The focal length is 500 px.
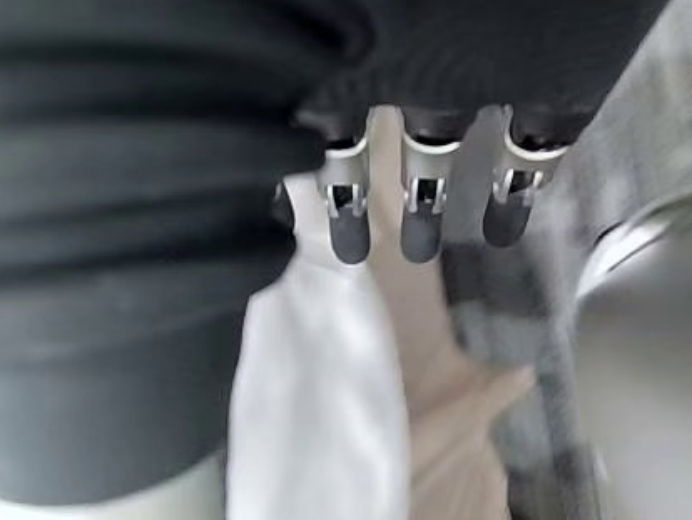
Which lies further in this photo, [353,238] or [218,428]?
[353,238]

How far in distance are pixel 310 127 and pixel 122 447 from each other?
0.151 feet

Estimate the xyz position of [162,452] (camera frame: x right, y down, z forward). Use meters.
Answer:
(-0.024, 0.025, 0.064)

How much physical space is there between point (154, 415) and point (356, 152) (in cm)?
9.1

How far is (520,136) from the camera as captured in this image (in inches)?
4.83

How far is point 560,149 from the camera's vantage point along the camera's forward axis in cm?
12.4

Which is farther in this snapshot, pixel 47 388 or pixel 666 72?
pixel 666 72

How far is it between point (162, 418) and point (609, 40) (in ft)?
0.263

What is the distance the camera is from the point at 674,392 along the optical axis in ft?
0.446

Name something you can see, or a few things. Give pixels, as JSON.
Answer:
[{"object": "white sheet", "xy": [316, 435]}]

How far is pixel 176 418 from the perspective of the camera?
64mm

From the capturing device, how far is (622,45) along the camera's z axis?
77mm

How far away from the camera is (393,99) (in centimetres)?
8.0

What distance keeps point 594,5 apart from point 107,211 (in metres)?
0.064

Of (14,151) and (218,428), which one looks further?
(218,428)

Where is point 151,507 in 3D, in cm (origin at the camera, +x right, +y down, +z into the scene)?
(-2.6, 3.4, 6.5)

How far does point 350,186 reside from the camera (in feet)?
0.474

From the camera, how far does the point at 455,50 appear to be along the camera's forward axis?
0.072 m
